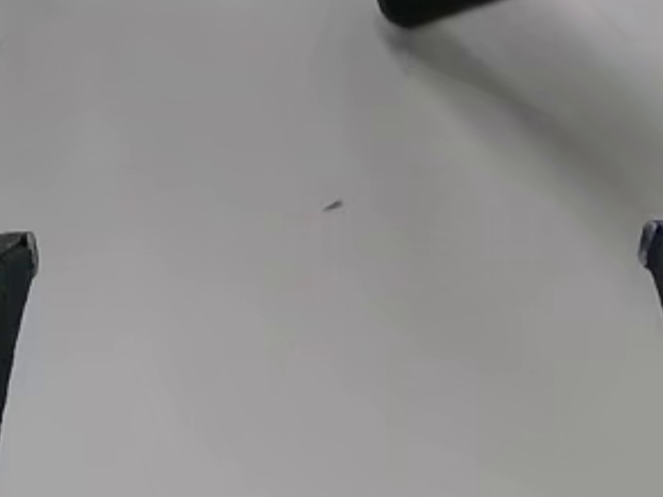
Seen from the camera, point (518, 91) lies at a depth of 0.353 meters.
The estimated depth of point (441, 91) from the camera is 0.346 meters.
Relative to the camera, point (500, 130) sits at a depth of 0.339 meters.
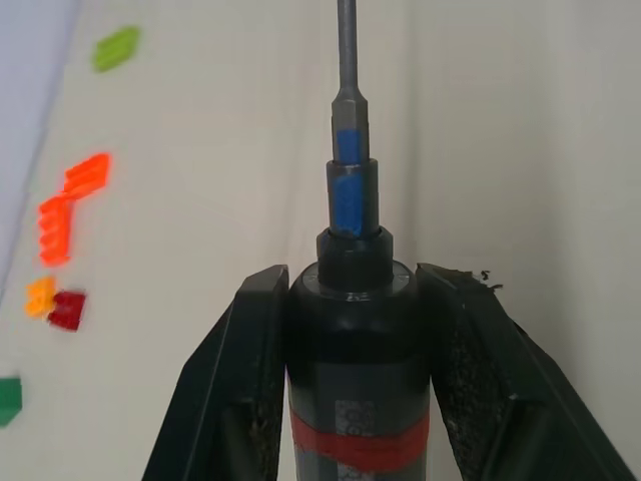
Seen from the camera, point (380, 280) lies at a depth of 0.081 meters.
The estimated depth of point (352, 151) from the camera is 0.076 meters.
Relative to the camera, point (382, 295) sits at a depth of 0.080 meters.
